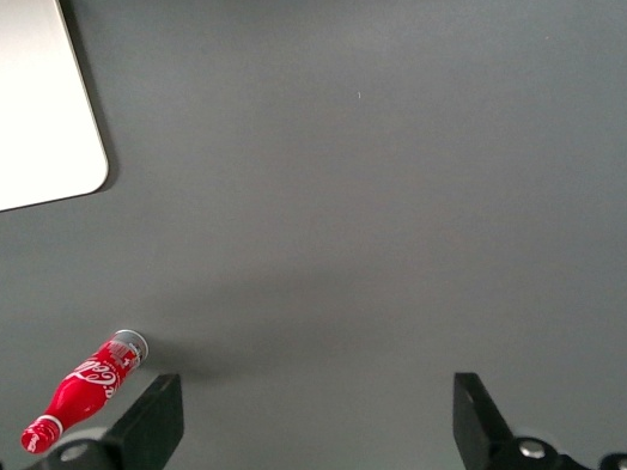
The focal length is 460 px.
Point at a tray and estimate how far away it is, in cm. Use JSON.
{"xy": [13, 80], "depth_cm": 53.2}
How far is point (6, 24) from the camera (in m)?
0.519
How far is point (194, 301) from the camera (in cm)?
59.2
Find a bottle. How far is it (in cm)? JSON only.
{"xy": [85, 389], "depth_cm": 49.5}
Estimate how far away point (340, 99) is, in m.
0.535
